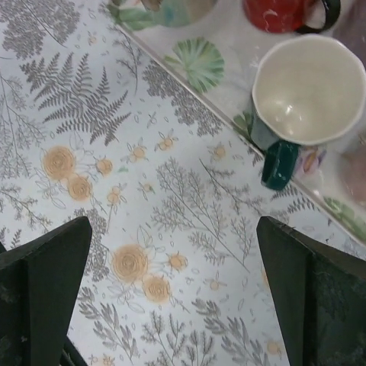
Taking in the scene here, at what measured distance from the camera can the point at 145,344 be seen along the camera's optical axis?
1.075 feet

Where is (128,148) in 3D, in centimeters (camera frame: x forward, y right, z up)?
(35.2, -6.5, 4.0)

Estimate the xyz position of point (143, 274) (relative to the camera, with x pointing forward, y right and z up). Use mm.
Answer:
(336, -45, -103)

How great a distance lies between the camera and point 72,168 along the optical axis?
354 mm

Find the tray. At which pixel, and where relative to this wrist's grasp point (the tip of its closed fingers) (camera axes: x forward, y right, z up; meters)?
(202, 65), offset (0.203, 0.029, 0.159)

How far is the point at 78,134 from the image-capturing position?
0.358 m

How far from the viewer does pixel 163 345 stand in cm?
32.6

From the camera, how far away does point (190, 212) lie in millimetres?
340

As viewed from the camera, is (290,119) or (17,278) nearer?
(17,278)

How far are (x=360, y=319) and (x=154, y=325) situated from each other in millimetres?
300

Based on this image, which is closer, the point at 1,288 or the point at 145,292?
the point at 1,288

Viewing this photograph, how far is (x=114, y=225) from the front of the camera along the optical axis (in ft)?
1.128

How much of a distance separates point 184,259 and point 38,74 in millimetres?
290

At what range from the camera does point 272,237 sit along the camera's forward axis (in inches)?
5.08

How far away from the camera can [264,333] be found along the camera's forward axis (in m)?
0.321

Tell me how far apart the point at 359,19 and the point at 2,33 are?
409 mm

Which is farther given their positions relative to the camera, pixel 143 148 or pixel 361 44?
pixel 143 148

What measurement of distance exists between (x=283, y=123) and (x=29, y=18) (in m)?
0.346
